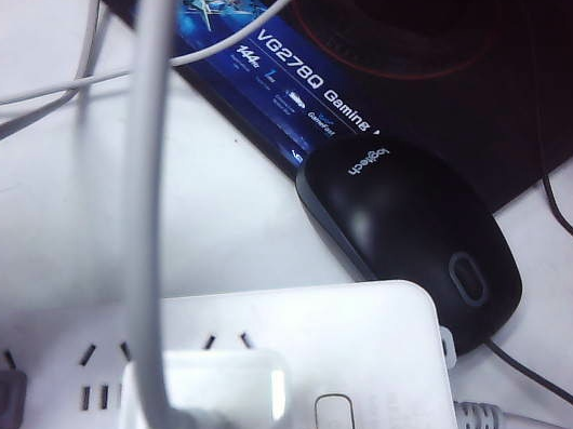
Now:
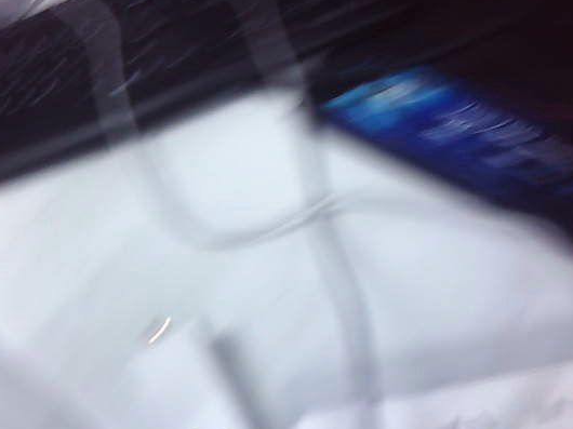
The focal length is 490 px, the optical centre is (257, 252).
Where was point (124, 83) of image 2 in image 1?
out of view
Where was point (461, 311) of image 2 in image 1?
[232, 277]
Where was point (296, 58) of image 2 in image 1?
out of view
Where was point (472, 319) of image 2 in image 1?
[241, 287]
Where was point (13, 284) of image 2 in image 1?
out of view
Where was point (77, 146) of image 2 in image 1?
out of view
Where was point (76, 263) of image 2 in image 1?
out of view
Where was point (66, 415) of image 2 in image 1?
out of view
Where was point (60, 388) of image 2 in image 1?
out of view
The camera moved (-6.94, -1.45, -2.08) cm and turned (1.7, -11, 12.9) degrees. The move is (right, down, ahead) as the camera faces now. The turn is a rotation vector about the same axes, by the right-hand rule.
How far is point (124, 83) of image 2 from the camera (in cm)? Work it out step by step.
Match in image 1: out of view, so can't triangulate
Depth by eye ≈ 34.9 cm
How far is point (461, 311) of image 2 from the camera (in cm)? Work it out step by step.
Match in image 1: (232, 277)
Lens distortion: small
Corrected for the turn = (232, 277) rotated by (-1.7, 11, -12.9) degrees = (334, 286)
Parallax in x = 334 − 461 = -127 px
Pixels from centre = 334 − 257 = 77 px
Depth = (focal length × move right − pixels from centre × move ahead) / parallax = (490 × (-6.94) − 77 × (-2.08)) / (-127) = (-3400.6 − (-160.16)) / (-127) = -3240.44 / (-127) = 25.5 cm
